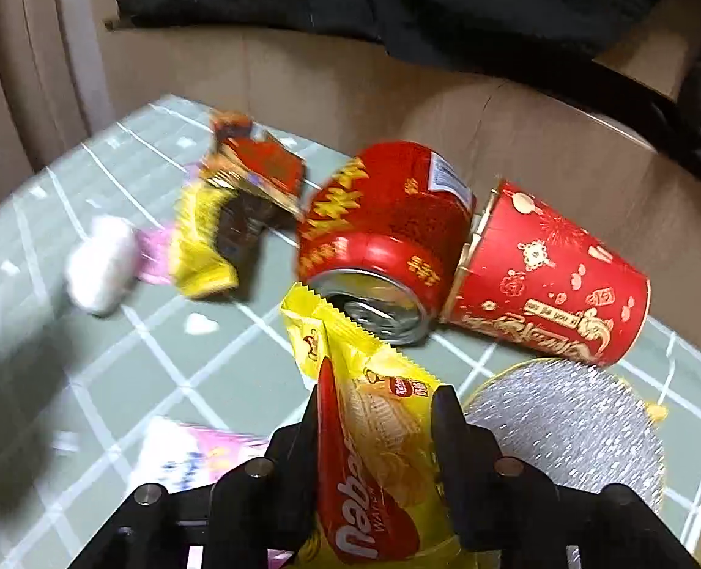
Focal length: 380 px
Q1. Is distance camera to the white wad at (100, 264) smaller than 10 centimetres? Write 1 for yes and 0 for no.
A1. 0

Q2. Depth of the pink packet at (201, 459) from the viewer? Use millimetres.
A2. about 117 millimetres

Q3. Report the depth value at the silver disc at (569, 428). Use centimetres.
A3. about 13 centimetres

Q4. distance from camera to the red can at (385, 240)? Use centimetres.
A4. about 14 centimetres

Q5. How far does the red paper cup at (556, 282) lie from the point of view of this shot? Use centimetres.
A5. about 13 centimetres

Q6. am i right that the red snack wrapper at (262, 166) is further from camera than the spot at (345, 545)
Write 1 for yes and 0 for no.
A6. 1

